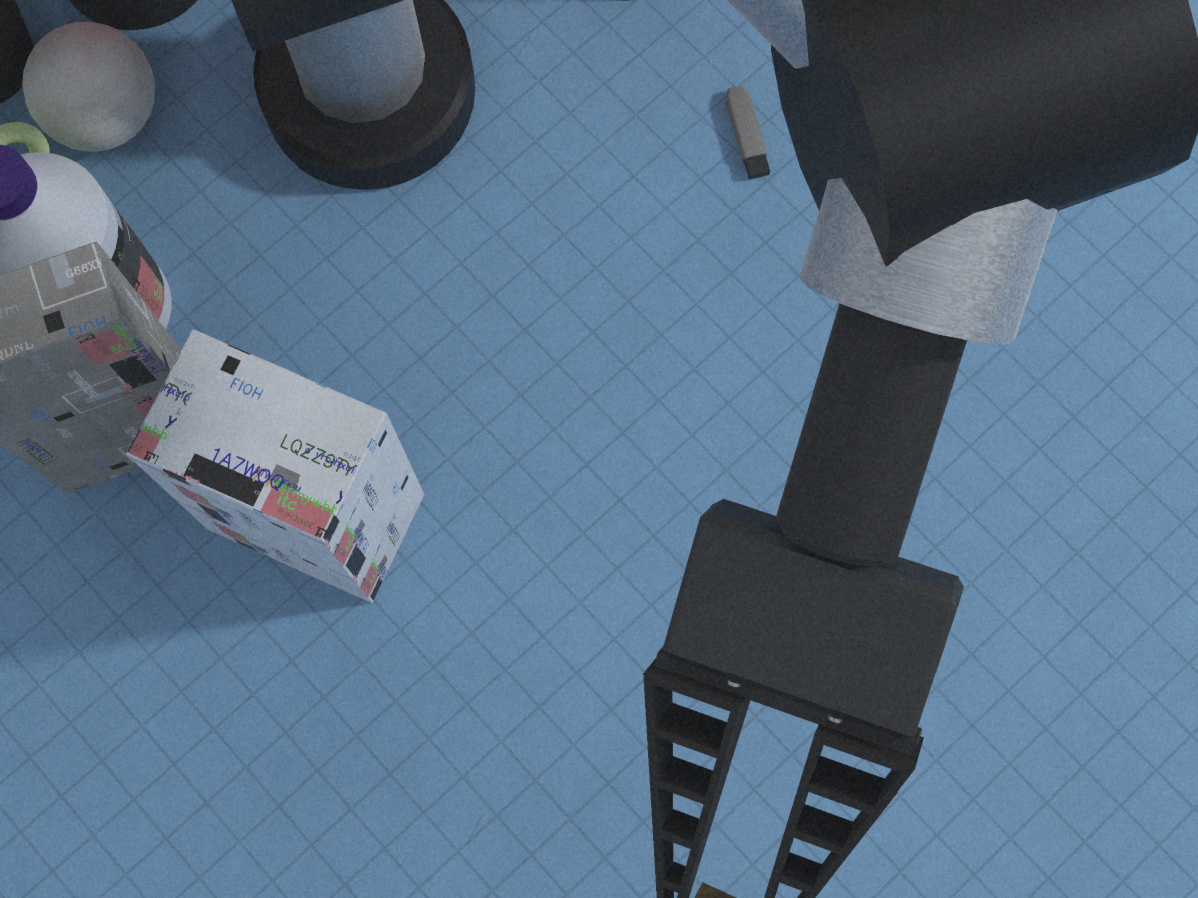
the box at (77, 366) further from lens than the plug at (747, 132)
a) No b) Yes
a)
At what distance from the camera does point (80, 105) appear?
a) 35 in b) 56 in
a)
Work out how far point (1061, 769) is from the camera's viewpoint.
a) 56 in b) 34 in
b)
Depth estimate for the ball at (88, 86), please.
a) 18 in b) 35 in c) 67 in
b)
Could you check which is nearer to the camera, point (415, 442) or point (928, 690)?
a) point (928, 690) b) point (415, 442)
a)
